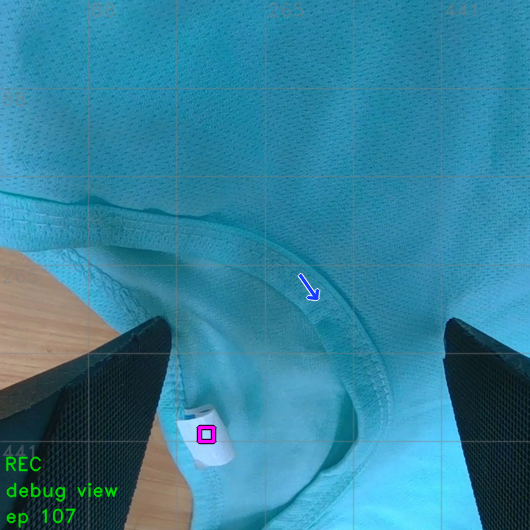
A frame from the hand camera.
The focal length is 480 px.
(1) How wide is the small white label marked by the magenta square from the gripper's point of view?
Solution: 1.7 centimeters
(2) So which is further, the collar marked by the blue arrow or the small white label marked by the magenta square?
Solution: the small white label
